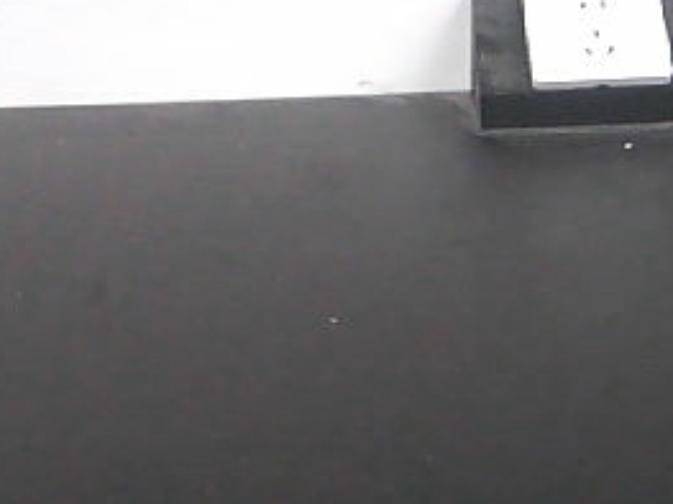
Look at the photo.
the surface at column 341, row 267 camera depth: 24 inches
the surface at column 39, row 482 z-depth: 18 inches
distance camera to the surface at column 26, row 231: 26 inches
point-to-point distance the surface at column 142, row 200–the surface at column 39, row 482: 11 inches
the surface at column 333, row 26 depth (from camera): 33 inches
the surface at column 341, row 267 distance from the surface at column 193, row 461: 7 inches
